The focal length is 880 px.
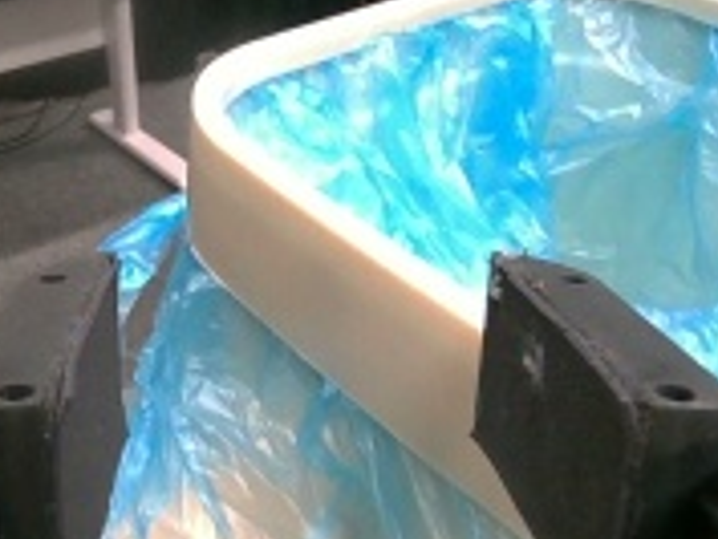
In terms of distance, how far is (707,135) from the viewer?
27.3 cm

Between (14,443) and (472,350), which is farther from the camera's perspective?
(472,350)

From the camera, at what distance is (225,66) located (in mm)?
205

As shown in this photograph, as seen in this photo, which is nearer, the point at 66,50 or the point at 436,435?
the point at 436,435

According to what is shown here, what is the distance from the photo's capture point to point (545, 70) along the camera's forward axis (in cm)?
28.8

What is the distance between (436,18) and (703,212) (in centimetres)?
9.8

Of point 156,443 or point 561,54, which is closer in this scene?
point 156,443

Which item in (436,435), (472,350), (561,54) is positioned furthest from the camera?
(561,54)

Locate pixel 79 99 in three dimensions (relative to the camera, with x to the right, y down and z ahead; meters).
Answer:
(-0.720, -0.439, 2.188)

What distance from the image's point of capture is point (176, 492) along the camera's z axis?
0.19 m

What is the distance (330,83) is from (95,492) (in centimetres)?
16.4

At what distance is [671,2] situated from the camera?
0.918ft

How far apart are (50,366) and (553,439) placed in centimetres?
4.9

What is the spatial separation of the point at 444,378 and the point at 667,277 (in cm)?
17.3

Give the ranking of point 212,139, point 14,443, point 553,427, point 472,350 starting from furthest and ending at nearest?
point 212,139 > point 472,350 > point 553,427 > point 14,443

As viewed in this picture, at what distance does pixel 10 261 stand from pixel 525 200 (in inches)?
59.58

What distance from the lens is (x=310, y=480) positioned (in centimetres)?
18.2

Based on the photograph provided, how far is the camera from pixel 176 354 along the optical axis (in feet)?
0.65

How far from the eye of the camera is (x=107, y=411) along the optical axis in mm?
92

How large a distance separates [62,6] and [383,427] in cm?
187.5

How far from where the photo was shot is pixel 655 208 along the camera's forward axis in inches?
11.49

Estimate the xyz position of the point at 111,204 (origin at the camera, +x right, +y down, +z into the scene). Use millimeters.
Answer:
(-526, -138, 1815)

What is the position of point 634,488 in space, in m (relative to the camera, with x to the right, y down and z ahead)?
(0.022, 0.018, 0.077)
